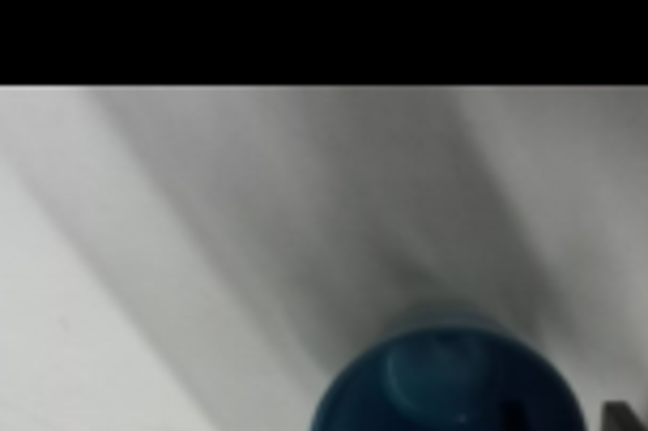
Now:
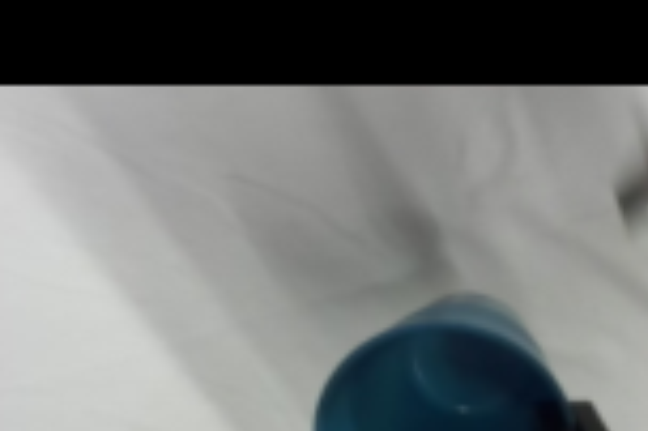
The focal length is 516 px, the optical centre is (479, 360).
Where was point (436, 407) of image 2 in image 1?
moved
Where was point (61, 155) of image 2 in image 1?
out of view
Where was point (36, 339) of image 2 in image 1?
out of view
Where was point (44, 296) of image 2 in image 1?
out of view
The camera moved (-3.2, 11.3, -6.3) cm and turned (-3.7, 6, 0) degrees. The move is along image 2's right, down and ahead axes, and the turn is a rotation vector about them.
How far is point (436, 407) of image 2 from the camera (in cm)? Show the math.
In image 1: it moved, so can't triangulate
Estimated depth ≈ 20.9 cm
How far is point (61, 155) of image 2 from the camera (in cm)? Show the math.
In image 1: out of view, so can't triangulate
Estimated depth ≈ 25.9 cm
